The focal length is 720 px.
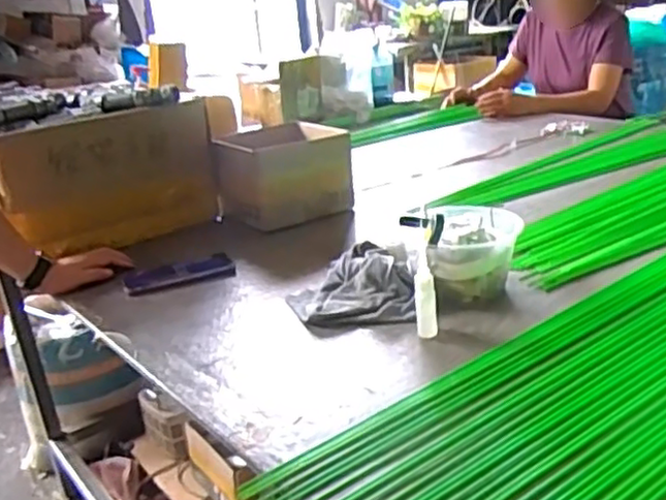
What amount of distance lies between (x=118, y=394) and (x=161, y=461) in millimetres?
343

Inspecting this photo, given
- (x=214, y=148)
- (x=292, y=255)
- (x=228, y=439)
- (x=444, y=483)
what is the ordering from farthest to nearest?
(x=214, y=148), (x=292, y=255), (x=228, y=439), (x=444, y=483)

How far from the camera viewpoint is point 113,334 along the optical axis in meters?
0.967

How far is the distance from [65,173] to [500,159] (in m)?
0.930

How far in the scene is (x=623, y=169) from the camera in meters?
1.429

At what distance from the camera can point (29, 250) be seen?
115.4cm

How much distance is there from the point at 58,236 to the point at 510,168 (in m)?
0.940

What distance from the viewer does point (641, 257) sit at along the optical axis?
0.985 metres

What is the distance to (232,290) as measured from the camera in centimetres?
107.9

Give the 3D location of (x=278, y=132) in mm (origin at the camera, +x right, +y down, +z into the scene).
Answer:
(-107, -232, 1469)

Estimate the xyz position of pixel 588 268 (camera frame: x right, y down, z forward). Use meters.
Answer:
(0.358, 0.025, 0.985)

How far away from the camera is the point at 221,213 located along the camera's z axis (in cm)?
144.4

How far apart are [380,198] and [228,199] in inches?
11.94

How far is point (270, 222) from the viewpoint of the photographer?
4.280ft

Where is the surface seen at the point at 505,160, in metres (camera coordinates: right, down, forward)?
(0.399, -0.205, 1.652)

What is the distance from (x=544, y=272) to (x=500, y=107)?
1.229m

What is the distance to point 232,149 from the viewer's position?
51.50 inches

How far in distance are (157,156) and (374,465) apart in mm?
845

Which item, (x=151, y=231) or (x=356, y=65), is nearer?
(x=151, y=231)

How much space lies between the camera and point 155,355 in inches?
35.34

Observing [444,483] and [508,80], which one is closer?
[444,483]

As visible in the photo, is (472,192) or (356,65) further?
(356,65)

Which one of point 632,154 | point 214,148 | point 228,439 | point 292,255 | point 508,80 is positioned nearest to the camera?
point 228,439
